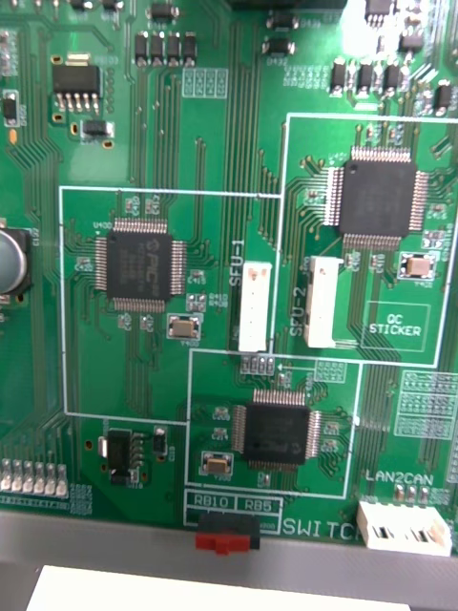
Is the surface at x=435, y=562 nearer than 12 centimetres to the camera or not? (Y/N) Y.
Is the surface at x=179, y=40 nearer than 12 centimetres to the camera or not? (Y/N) Y.
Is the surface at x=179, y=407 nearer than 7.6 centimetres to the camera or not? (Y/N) Y.
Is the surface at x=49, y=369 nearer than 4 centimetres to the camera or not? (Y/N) N.
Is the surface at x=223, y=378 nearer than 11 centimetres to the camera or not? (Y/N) Y.
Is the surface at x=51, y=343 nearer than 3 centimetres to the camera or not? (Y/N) N.
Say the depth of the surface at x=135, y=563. 6.7 centimetres.
